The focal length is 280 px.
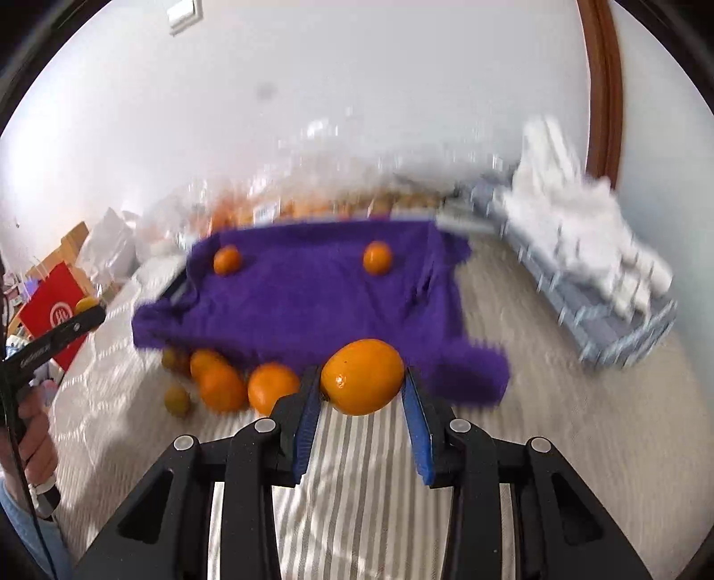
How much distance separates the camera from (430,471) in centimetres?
6.4

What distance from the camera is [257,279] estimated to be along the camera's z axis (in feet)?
1.049

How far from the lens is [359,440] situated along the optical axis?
17.3 centimetres

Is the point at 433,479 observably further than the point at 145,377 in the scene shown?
No

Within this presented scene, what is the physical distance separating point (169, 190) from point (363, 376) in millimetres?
687

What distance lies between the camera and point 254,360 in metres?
0.212

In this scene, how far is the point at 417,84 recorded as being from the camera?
1.126ft

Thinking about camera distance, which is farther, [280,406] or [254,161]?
[254,161]

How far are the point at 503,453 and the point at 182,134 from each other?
68.8 cm

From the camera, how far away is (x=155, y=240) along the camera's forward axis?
0.429 metres

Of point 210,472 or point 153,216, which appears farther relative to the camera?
point 153,216

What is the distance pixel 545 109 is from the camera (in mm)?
323

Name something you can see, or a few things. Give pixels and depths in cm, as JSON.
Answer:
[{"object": "grey rack", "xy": [594, 312], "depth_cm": 18.3}]

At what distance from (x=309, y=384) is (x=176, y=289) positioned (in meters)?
0.310

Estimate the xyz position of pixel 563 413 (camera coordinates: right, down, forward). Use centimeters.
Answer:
(15.3, 8.4, 15.4)

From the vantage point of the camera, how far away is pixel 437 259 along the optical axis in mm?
253

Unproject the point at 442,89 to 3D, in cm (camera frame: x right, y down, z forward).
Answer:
(13.4, -35.7, 34.4)

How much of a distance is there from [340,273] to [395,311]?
8.8 cm
